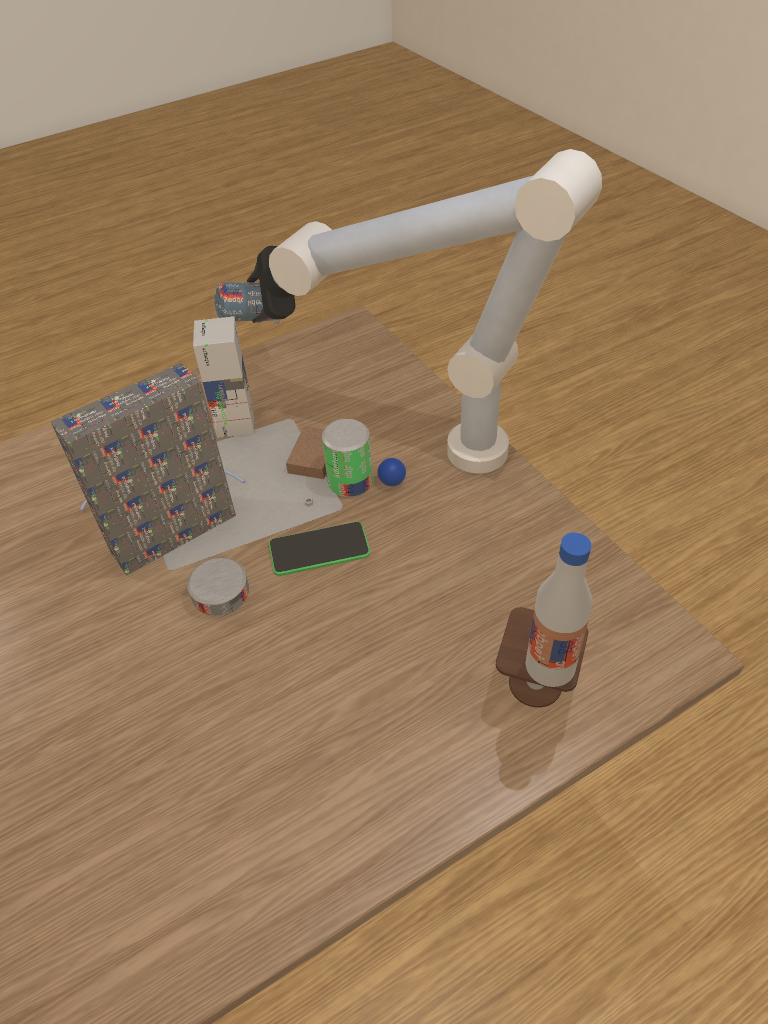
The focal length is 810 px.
Prompt: i need the depth for the box at <308, 454>
[metres]
Response: Somewhere near 1.35 m.

Prompt: What's the distance from my viewpoint to the ball at <391, 472> in metres?
Response: I'd say 1.30 m.

Prompt: How far does the surface at <490, 362> sit from the ball at <391, 472> in metres?
Response: I get 0.24 m.

Prompt: Distance of the can at <218, 586> from the lens in metres?
Response: About 1.16 m from the camera.

Prompt: which one closer to camera, the surface at <607, 48> or the surface at <129, 610>?
Response: The closer one is the surface at <129, 610>.

